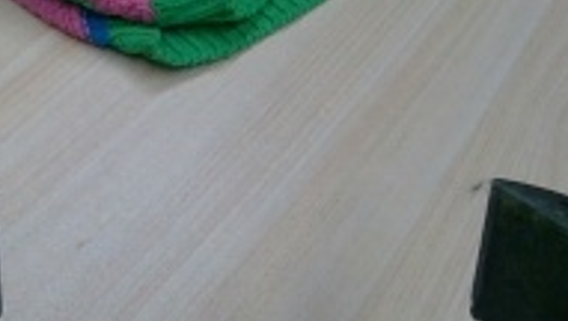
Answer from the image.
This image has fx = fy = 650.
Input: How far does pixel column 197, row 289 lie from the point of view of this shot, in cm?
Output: Estimated at 15.7 cm.
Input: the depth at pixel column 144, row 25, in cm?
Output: It's about 19.6 cm away.
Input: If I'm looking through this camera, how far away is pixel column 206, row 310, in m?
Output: Maybe 0.155 m.
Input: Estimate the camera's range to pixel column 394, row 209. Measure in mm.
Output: I'd say 185 mm.
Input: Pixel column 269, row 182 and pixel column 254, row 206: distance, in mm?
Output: My estimate is 9 mm.
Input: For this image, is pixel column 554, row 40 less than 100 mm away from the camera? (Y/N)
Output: N.
